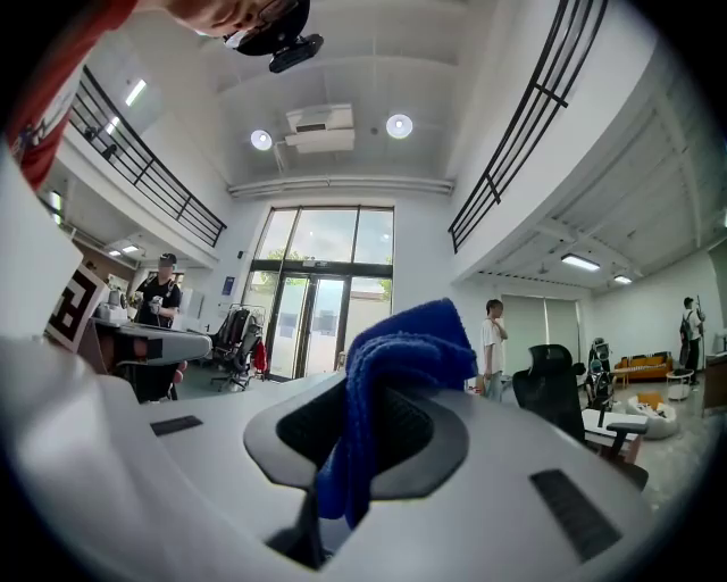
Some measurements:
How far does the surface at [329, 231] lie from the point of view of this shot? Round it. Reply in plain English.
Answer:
I'd say 4.3 m.
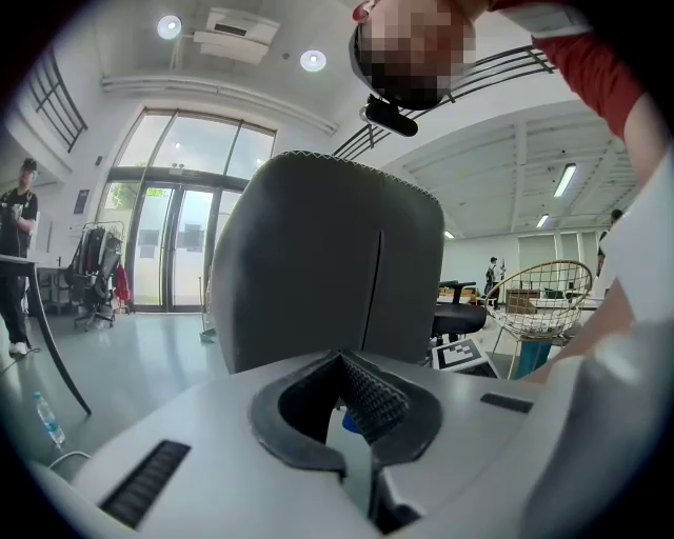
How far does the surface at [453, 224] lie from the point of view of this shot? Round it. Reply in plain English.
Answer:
I'd say 4.8 m.
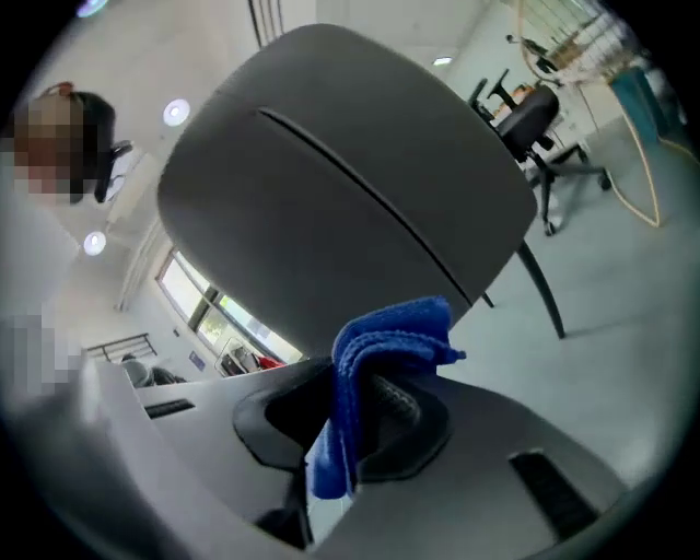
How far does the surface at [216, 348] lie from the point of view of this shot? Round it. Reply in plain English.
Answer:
I'd say 3.2 m.
